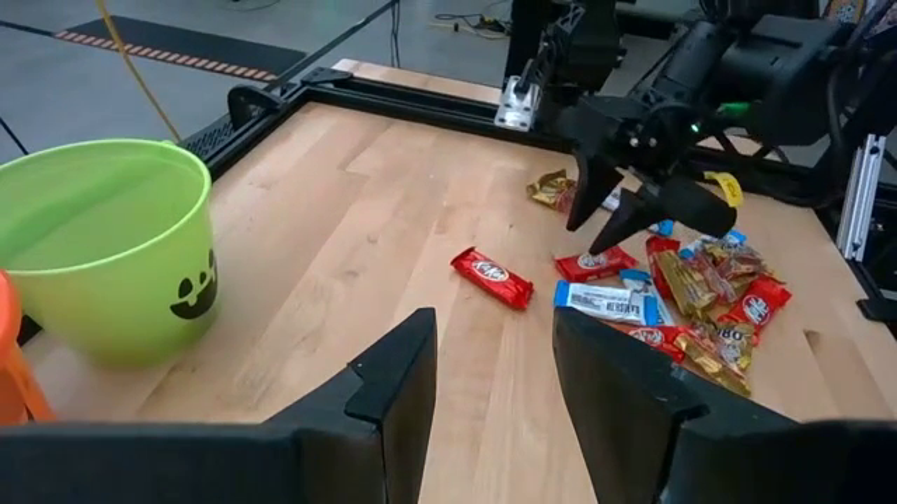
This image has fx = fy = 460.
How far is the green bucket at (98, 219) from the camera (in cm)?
34.5
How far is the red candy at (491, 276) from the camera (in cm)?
44.9
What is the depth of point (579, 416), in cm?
9.0
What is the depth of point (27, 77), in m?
2.38
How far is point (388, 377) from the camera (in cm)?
7.0
